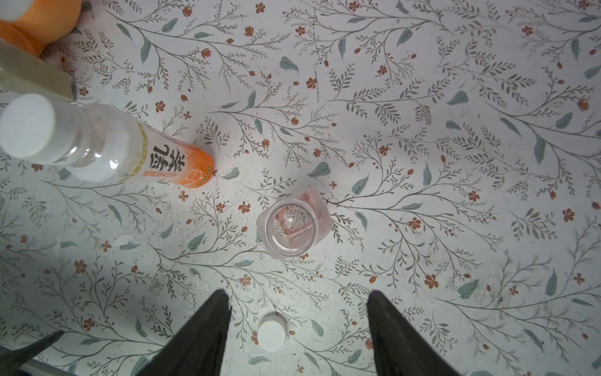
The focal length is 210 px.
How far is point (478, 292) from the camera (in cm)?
28.9
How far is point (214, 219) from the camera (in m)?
0.310
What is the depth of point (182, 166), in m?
0.242
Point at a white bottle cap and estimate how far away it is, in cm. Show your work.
Pixel: (272, 326)
Edges: (257, 331), (285, 335)
Apparent size = sqrt((285 - 257)^2 + (335 - 331)^2) = 28 px
Real size ≈ 3.9 cm
Depth = focal length * real size / apparent size = 210 * 3.9 / 28 = 29.2 cm
